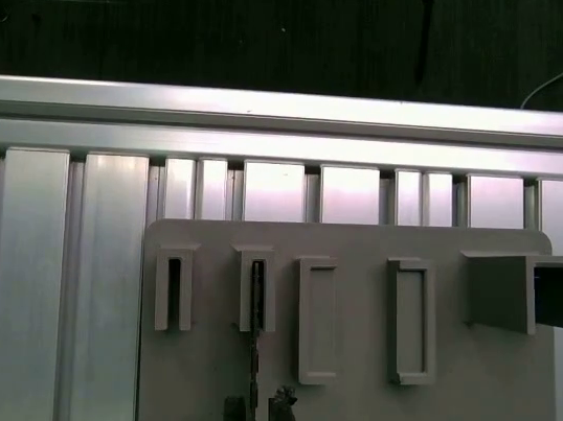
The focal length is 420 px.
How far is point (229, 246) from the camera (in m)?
0.201
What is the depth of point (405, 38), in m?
1.070
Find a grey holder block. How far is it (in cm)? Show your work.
Pixel: (411, 282)
Edges: (411, 258), (411, 384)
Apparent size = 384 - 258 = 126 px
Real size ≈ 5.9 cm
Distance from the camera = focal length * real size / apparent size = 420 * 5.9 / 126 = 19.7 cm
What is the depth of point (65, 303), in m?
0.201
